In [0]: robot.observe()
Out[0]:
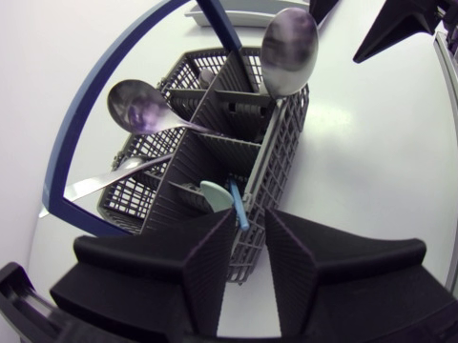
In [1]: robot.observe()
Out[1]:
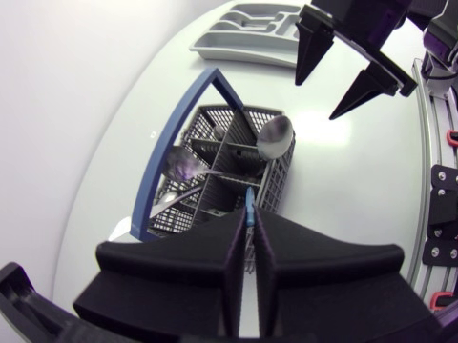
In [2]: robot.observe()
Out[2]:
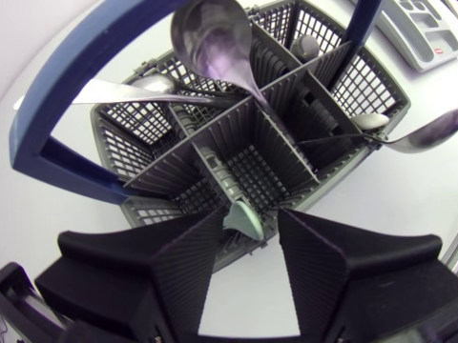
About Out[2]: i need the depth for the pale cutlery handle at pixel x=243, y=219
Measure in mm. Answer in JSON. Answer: {"result_mm": 106}
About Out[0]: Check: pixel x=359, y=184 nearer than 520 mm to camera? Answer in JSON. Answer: {"result": true}
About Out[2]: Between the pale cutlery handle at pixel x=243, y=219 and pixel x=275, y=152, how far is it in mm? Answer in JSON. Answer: {"result_mm": 85}
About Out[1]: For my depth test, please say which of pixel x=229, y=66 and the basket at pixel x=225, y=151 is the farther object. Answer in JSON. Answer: {"result": "pixel x=229, y=66"}
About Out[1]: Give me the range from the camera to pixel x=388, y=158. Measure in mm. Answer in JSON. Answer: {"result_mm": 304}
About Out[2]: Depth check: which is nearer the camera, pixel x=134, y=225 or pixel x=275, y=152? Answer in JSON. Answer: {"result": "pixel x=134, y=225"}
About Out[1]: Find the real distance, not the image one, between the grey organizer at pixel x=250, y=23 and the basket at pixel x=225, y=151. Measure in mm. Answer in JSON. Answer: {"result_mm": 544}
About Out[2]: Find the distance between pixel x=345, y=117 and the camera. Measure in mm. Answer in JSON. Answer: {"result_mm": 138}
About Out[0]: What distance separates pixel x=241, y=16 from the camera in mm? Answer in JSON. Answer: {"result_mm": 380}
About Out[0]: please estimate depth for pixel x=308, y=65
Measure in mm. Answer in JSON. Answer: {"result_mm": 117}
